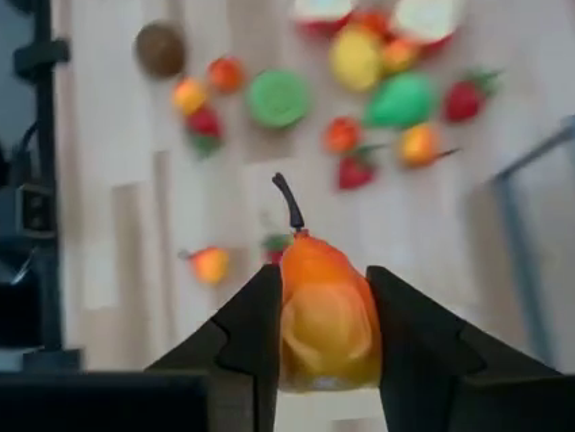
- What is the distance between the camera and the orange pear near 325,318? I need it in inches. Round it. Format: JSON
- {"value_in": 4}
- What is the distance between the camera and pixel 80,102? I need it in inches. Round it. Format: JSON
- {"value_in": 17}
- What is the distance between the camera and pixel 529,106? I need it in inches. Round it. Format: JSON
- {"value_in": 15}
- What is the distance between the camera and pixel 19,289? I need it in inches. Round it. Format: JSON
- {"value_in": 17}
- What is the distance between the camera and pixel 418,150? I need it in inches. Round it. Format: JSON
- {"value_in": 14}
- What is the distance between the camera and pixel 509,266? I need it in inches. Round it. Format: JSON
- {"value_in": 14}
